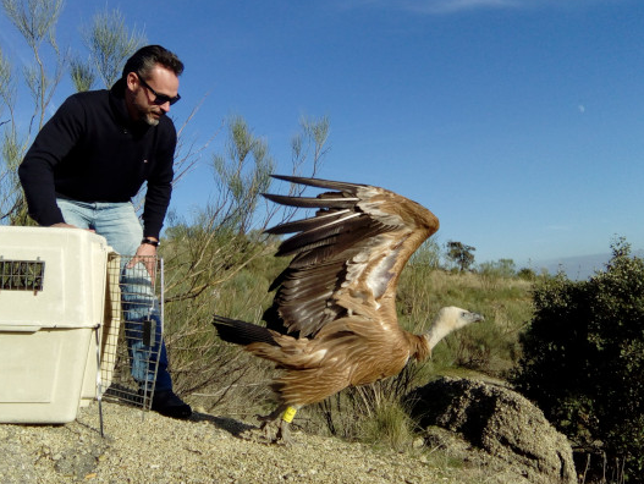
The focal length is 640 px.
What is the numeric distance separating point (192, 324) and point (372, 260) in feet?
10.8

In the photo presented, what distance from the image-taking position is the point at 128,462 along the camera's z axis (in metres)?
3.59

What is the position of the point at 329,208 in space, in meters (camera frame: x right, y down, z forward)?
(0.05, -0.24, 4.51)

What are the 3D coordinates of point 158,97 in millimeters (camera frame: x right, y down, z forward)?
(-1112, -984, 4307)

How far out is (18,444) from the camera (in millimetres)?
3470

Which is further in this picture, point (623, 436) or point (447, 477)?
point (623, 436)

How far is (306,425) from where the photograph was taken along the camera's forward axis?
21.9 ft

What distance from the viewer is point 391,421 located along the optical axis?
20.2 ft

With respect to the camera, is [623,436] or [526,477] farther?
[623,436]

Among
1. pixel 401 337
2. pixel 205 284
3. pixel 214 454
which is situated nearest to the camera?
pixel 214 454

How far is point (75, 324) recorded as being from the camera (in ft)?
11.1

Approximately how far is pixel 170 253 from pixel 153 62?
13.4 feet

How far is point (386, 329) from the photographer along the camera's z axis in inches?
182

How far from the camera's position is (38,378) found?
347 centimetres

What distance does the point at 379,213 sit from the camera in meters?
4.46

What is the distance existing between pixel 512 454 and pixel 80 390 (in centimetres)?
403

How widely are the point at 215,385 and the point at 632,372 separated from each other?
473cm

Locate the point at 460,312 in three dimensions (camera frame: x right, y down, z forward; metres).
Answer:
(1.16, 0.59, 5.50)

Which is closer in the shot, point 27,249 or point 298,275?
point 27,249

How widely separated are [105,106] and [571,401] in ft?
20.9

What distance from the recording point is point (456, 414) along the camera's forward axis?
21.4 feet

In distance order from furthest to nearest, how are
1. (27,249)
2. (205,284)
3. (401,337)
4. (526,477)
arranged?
(205,284), (526,477), (401,337), (27,249)

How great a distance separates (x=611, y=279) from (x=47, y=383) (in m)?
6.73
